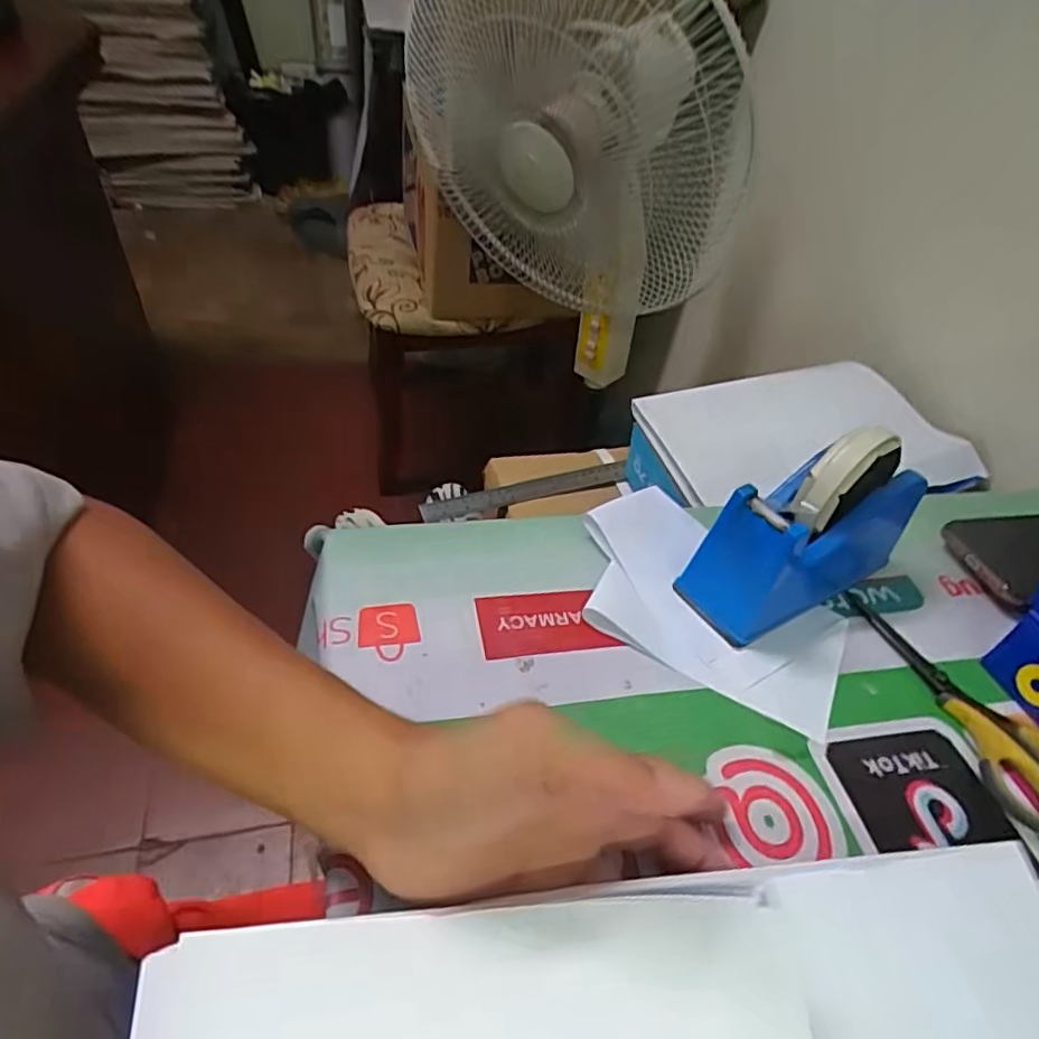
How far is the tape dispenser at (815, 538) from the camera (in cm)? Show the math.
Edges: (683, 600), (918, 474)
Real size ≈ 16.4 cm
Apparent size = √((918 - 683)² + (600 - 474)²) = 267 px
Focal length ≈ 670 px
Depth = focal length · real size / apparent size = 670 · 16.4 / 267 = 41.2 cm
